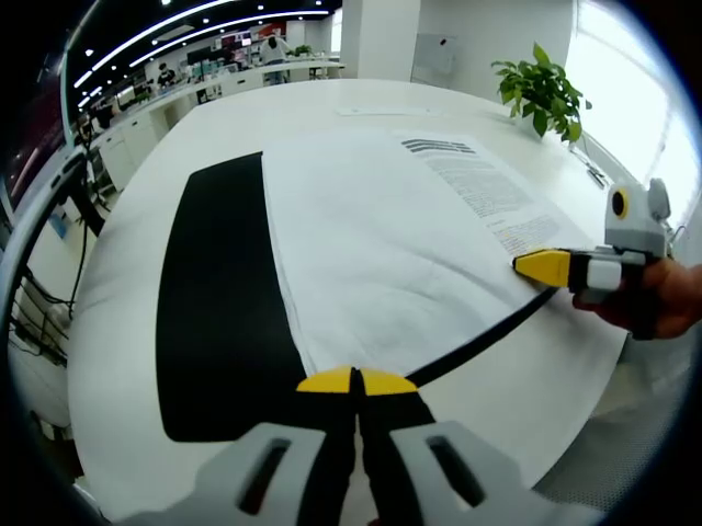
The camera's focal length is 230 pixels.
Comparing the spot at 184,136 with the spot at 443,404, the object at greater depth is the spot at 184,136.
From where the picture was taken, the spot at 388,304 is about 144 millimeters away.
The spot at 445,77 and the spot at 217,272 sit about 3502 millimeters from each other.
